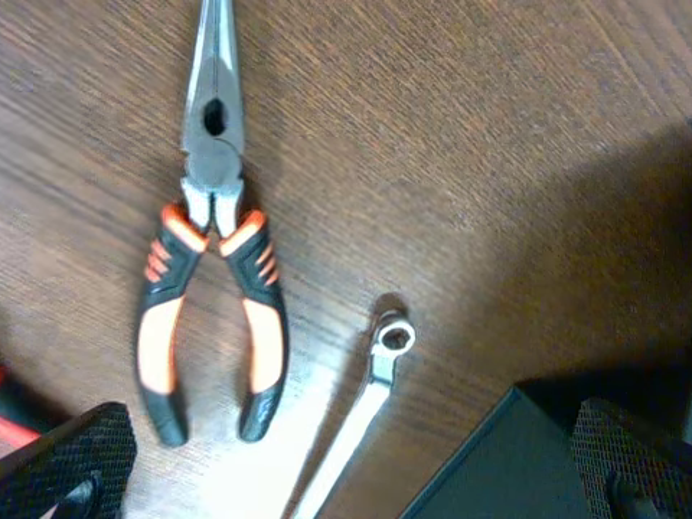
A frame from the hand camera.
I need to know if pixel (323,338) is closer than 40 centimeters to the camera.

Yep.

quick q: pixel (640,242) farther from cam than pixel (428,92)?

Yep.

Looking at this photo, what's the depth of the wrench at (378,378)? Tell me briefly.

The distance between the lens and the wrench at (378,378) is 18.9 centimeters.

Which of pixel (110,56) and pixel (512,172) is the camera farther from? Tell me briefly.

Checking pixel (110,56) against pixel (512,172), the farther from the camera turns out to be pixel (512,172).

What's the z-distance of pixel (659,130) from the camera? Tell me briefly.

Pixel (659,130) appears at a camera distance of 18.9 centimeters.

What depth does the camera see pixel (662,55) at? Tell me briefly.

The distance from the camera to pixel (662,55) is 17.8 centimeters.

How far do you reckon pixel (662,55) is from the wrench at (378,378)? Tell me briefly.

The distance from pixel (662,55) to the wrench at (378,378) is 16.9 centimeters.

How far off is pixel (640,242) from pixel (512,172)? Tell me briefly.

The segment joining pixel (512,172) and pixel (640,242) has a length of 7.6 centimeters.

